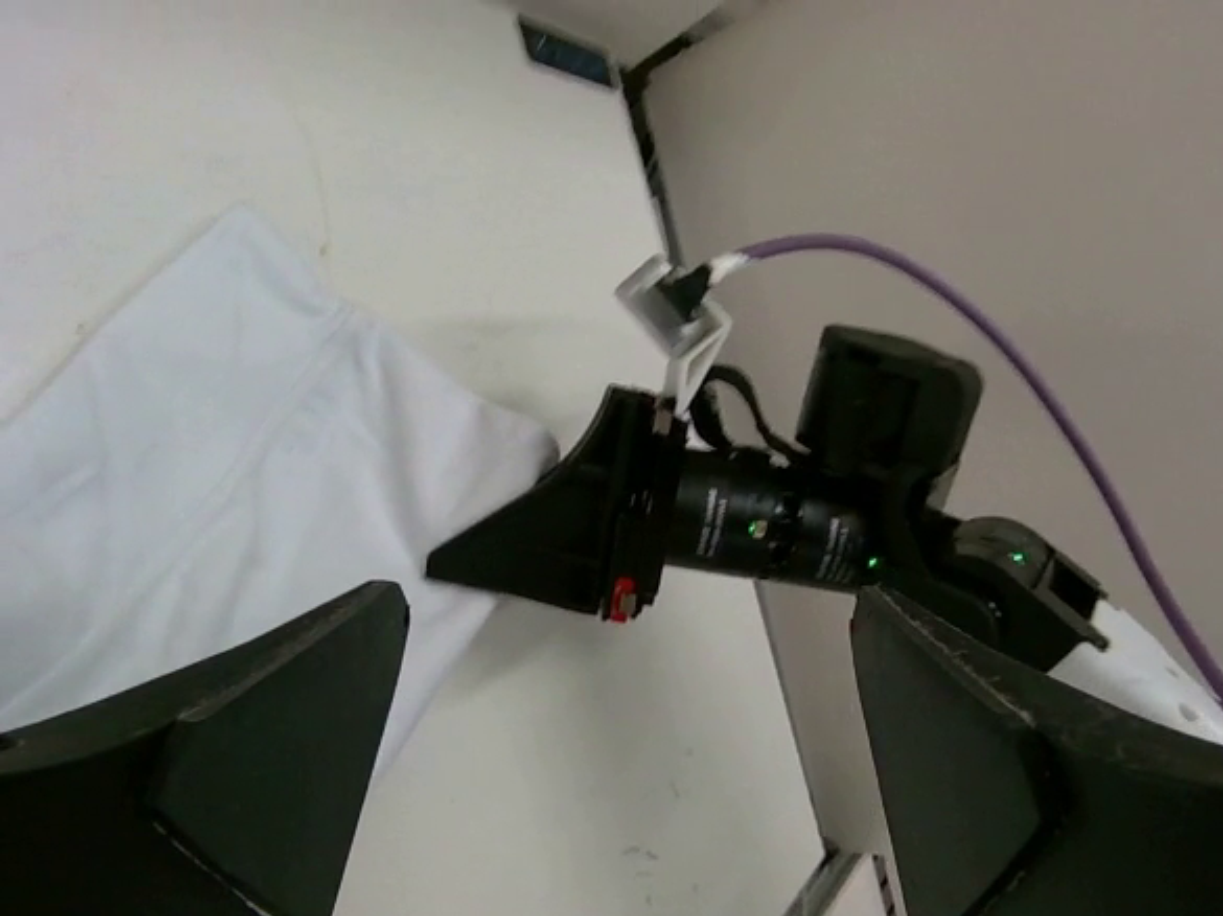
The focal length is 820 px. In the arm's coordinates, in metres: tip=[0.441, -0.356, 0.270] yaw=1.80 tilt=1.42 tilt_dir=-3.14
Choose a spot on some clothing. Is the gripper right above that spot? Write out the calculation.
Clothing: pixel (212, 482)
Where the gripper would land: (52, 722)
Offset right in the picture ≈ 0.030 m
Offset up in the picture ≈ 0.103 m
Picture right, in the arm's axes = (cos(yaw), sin(yaw)) = (cos(1.80), sin(1.80)) = (-0.227, 0.974)
Picture up, in the arm's axes = (-sin(yaw), cos(yaw)) = (-0.974, -0.227)
Move = offset right · picture right + offset up · picture up = 0.030 · (-0.227, 0.974) + 0.103 · (-0.974, -0.227) = (-0.107, 0.006) m
Target = tip + move = (0.441, -0.356) + (-0.107, 0.006) = (0.334, -0.350) m
Length of the move = √((-0.107)² + 0.006²) = 0.107 m
Lined up (within 0.02 m)? 0.107 ≥ 0.02, so no
